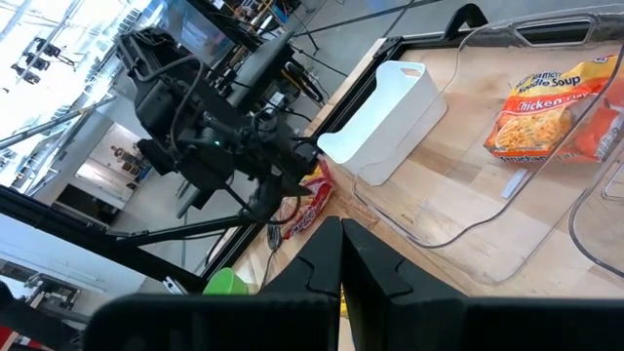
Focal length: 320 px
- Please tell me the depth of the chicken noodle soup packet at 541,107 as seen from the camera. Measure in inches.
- Approximately 12.3 inches
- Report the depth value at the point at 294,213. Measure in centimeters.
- Approximately 57.0 centimeters
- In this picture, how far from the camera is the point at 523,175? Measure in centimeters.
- Approximately 34.7 centimeters
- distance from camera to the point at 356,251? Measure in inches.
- Approximately 3.1 inches
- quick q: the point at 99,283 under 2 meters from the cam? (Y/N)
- N
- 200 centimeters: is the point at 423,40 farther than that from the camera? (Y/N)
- N
